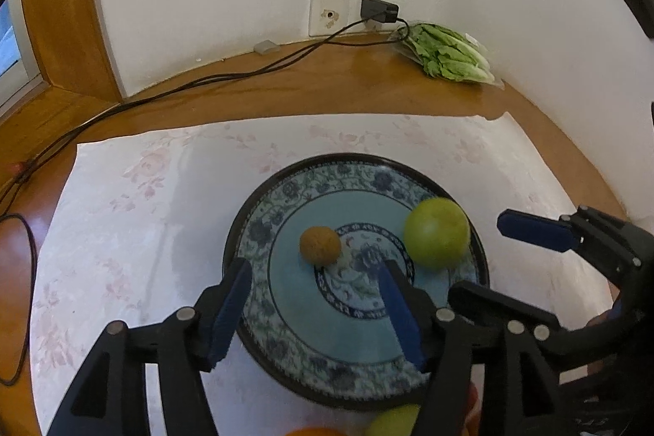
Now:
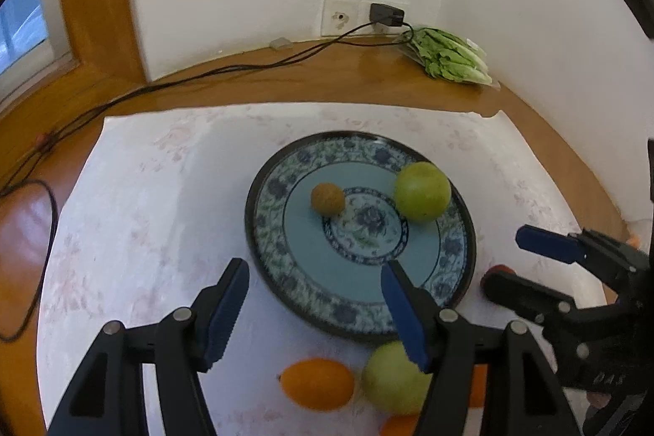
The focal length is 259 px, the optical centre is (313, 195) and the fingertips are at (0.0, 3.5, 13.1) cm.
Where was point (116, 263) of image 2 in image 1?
[95, 318]
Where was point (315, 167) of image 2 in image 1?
[305, 201]
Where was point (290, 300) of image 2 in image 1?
[280, 370]
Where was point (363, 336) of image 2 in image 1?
[363, 404]
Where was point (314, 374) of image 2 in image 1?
out of view
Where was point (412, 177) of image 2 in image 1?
[426, 218]
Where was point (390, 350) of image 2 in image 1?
[393, 415]
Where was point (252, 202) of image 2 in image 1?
[232, 249]
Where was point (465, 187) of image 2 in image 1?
[474, 208]
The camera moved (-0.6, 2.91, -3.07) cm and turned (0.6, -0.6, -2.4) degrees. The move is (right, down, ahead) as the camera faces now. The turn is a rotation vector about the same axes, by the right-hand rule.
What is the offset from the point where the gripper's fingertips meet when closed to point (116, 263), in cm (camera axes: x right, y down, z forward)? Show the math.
Same point in image 1: (95, 318)
Lens distortion: too large to triangulate
Depth by eye ≈ 14.5 cm
Right of the camera ≈ -14.6 cm
Down from the camera ≈ 5.0 cm
From the fingertips = (right, down, depth) − fingertips = (-14.6, 5.0, 14.5) − (0.0, 3.5, 13.1) = (-14.6, 1.5, 1.4) cm
Between the fingers? no
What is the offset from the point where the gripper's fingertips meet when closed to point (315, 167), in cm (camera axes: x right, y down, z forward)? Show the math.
Same point in image 1: (305, 201)
Lens distortion: small
Corrected for the turn = (305, 201) rotated by (-0.6, 0.6, 2.4) degrees = (307, 203)
Disparity in y = 203 − 167 = 36 px
Pixels from centre = 203 − 195 = 8 px
Depth = (focal length × move down − pixels from centre × move ahead) / disparity = (259 × 2.91 − 8 × (-3.07)) / 36 = (753.69 − (-24.56)) / 36 = 778.25 / 36 = 21.6 cm
Right of the camera = (x − centre x) × depth / focal length = (315 − 313) × 21.6 / 259 = 0.2 cm
Down from the camera = (y − centre y) × depth / focal length = (167 − 195) × 21.6 / 259 = -2.3 cm
From the fingertips = (right, down, depth) − fingertips = (0.2, -2.3, 21.6) − (0.0, 3.5, 13.1) = (0.2, -5.8, 8.5) cm
Between the fingers? no
